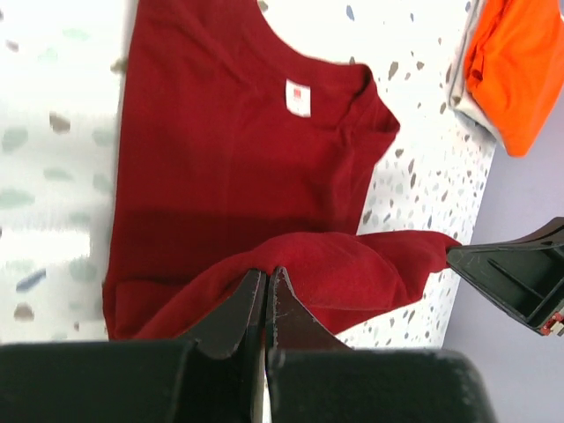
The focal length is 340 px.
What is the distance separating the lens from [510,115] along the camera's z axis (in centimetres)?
48.9

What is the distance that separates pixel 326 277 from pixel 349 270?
0.68 inches

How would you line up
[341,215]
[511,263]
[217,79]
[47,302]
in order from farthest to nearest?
[341,215] > [511,263] > [217,79] > [47,302]

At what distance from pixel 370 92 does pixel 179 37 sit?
0.652 feet

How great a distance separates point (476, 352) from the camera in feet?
2.376

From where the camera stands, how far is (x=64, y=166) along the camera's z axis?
19.7 centimetres

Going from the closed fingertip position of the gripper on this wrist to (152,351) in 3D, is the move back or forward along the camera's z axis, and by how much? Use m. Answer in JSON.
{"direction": "back", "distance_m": 0.116}

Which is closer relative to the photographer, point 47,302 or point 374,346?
point 47,302

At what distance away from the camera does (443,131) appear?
0.497 m

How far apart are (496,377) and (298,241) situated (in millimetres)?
755

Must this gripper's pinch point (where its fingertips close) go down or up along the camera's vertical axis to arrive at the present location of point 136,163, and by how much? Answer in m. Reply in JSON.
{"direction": "up", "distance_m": 0.057}

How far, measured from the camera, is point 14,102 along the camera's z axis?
175 millimetres

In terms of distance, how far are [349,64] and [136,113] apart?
0.672ft

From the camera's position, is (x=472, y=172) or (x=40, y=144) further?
(x=472, y=172)

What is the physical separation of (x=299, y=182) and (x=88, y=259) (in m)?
0.179

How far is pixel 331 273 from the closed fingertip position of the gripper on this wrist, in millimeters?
42

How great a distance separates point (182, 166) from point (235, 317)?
0.561 feet

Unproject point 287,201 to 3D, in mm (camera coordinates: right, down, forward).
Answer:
(0, -12, 313)

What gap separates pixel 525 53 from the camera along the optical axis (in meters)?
0.475

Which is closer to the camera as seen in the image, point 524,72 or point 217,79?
point 217,79

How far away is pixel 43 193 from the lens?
193mm

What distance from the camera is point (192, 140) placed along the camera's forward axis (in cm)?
23.7

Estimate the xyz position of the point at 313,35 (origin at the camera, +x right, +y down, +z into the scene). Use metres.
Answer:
(0.022, -0.154, 0.294)

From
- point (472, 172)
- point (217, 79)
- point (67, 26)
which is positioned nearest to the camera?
point (67, 26)

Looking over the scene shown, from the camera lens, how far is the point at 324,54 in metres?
0.308

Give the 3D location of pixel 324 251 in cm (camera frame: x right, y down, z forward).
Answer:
(1.9, 1.9, 17.6)

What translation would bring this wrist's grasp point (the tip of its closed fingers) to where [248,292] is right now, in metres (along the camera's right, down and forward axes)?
(-0.004, 0.000, -0.041)
